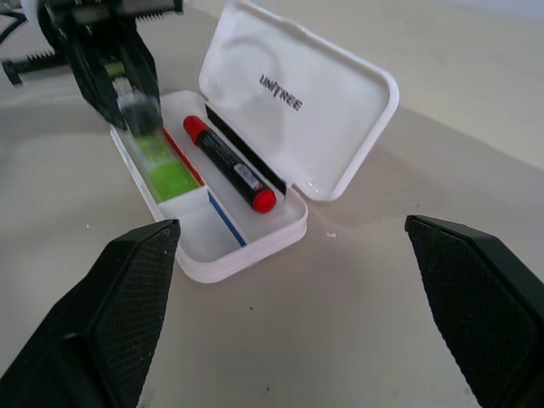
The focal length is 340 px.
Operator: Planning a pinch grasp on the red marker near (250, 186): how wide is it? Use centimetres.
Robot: approx. 1.7 cm
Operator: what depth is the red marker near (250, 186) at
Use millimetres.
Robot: approx. 231 mm
